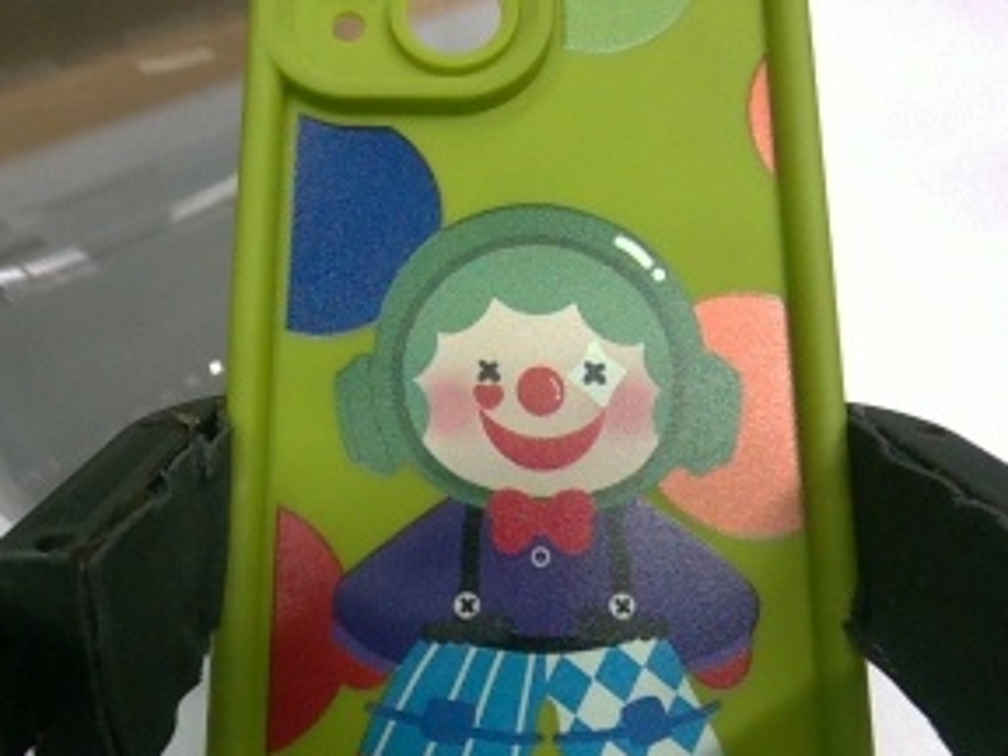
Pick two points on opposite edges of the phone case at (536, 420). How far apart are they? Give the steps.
True span ≈ 6.7 cm
Edge pixels: (232, 420), (845, 420)
Span in the image = 845 − 232 = 613 px
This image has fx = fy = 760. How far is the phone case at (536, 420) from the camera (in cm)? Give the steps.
Distance = focal length × true span / span in the image = 760 × 6.7 / 613 = 8.3 cm
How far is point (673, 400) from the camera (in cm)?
8.5
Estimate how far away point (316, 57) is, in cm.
9.1
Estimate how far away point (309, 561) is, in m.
0.08
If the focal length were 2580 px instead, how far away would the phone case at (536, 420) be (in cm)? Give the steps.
Distance = focal length × true span / span in the image = 2580 × 6.7 / 613 = 28.2 cm
